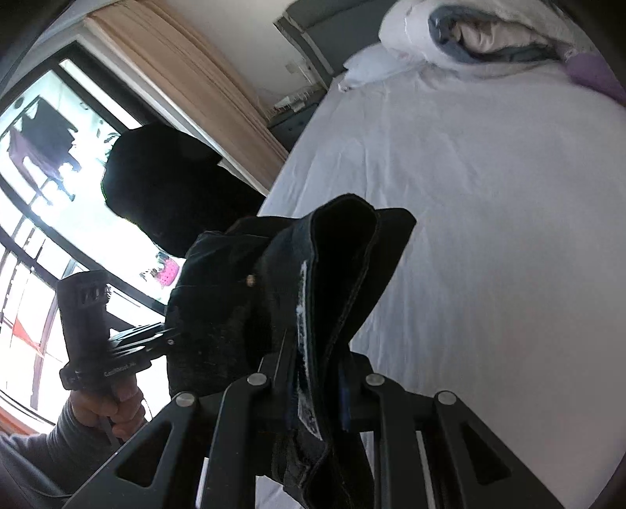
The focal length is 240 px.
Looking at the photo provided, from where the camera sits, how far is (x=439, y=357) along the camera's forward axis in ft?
0.633

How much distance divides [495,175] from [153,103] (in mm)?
1781

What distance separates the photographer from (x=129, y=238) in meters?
1.931

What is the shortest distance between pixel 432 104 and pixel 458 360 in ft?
1.905

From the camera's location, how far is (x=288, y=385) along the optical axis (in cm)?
7.8

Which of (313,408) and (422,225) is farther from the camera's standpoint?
(422,225)

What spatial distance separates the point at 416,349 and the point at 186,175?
106.3 cm

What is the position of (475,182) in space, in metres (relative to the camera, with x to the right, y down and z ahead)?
(0.229, -0.126, 0.263)

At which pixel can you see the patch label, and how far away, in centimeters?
(304, 353), 9.3 centimeters

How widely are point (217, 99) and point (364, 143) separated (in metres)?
1.397

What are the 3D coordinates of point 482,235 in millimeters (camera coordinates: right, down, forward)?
(198, -43, 224)

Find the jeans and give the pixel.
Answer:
[344, 266]

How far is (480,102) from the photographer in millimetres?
336

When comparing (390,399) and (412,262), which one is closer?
(390,399)

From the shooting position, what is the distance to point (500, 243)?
0.674 ft

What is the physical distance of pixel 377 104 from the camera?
23.85 inches

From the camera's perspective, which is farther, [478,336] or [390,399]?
[478,336]

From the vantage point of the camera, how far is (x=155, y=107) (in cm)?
104.7

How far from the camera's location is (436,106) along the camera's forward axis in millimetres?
418
